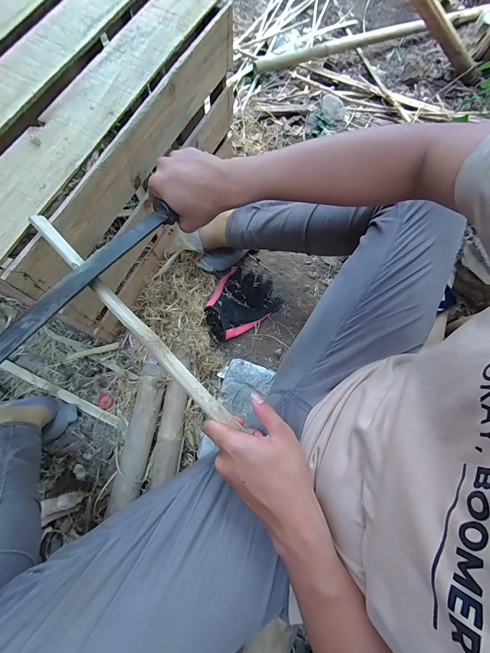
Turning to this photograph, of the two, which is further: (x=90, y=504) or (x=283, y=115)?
(x=283, y=115)

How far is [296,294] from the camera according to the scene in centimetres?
71.6

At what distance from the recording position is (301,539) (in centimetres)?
25.4

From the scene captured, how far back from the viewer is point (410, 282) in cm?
42.3

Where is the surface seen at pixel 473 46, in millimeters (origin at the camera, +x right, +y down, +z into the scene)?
(715, -878, 901)

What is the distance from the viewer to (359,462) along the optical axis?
0.934ft

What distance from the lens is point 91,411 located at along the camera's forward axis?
632 mm

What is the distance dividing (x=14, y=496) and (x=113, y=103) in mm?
554

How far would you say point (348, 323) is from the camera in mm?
414

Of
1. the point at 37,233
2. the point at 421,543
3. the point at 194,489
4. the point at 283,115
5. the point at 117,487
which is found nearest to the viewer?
the point at 421,543

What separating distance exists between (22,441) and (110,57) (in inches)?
24.22

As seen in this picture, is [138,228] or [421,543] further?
[138,228]

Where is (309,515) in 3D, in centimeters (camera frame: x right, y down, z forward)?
(5.7, 16.9, 25.6)

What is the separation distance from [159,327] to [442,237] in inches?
21.68

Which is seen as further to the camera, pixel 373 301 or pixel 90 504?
pixel 90 504

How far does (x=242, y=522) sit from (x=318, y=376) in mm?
192

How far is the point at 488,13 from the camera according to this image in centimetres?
92.7

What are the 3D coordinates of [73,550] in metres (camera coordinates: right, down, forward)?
(-0.162, 0.212, 0.272)

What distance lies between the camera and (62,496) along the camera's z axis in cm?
59.4

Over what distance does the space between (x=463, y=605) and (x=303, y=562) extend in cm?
12.4

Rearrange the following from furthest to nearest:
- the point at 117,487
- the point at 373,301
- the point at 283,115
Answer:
the point at 283,115, the point at 117,487, the point at 373,301

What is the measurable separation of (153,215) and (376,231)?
1.109 ft

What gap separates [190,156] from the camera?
1.179ft
